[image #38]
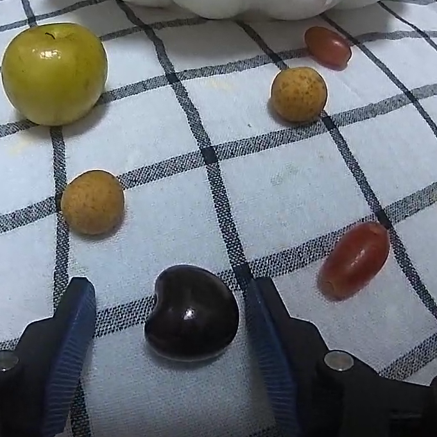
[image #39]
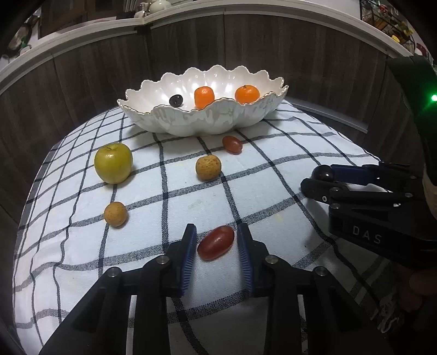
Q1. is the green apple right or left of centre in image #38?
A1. left

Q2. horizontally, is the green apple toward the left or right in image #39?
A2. left

